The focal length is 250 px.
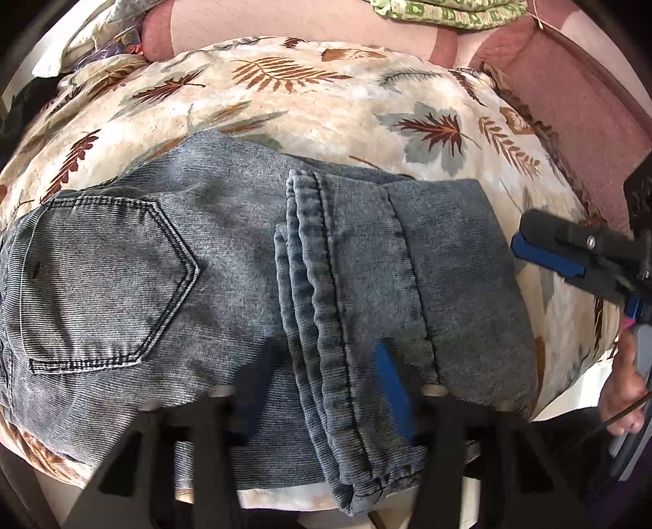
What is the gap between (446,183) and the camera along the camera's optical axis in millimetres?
170

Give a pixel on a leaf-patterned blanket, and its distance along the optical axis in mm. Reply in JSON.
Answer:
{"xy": [326, 109], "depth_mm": 224}

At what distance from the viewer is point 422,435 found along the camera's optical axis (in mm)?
56

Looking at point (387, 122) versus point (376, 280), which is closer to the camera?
point (376, 280)

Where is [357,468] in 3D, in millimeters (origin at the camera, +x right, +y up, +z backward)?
(15, -84, -88)

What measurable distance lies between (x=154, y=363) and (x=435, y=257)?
0.548ft

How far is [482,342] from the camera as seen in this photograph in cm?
12.5

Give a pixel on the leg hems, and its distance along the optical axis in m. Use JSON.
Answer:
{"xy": [321, 305], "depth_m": 0.120}

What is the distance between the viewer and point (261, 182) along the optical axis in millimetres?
150

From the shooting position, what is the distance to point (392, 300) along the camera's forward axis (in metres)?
0.129

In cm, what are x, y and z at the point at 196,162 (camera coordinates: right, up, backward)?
(-9.1, 8.3, -14.6)

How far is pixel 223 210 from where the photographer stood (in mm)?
134

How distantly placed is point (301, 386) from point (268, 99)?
27.8cm

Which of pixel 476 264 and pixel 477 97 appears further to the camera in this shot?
pixel 477 97

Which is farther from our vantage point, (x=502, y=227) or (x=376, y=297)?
(x=502, y=227)

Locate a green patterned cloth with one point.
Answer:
[448,12]

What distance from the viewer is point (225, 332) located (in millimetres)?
113

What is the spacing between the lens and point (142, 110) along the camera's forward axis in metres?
0.196

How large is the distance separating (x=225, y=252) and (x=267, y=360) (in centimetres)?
6.2

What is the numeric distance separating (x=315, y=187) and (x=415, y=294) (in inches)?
3.35
